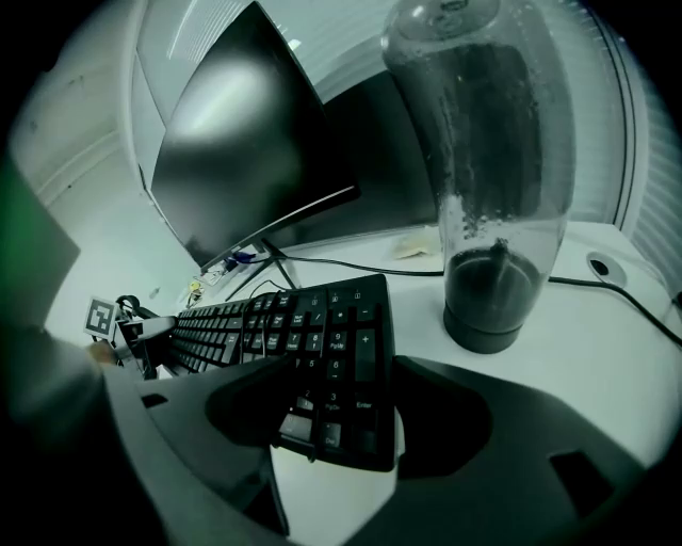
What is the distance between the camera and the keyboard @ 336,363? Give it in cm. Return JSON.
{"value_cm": 9}
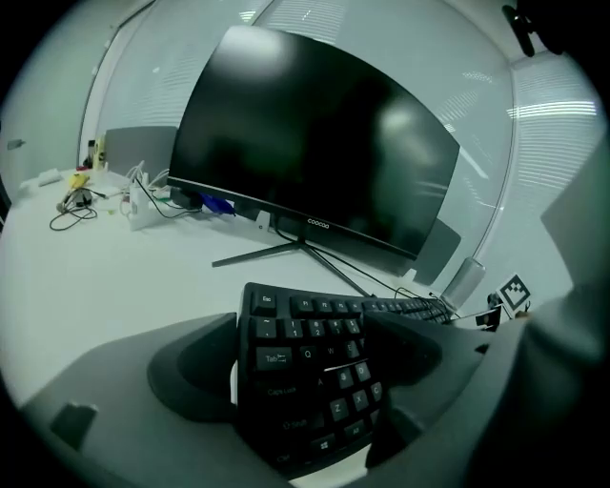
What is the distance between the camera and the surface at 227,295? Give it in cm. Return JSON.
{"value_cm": 19}
